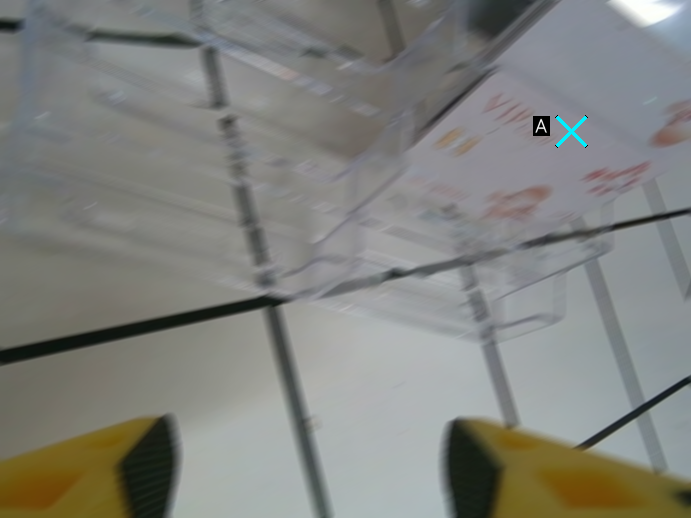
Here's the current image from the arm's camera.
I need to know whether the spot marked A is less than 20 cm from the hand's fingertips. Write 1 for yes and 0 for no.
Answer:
1
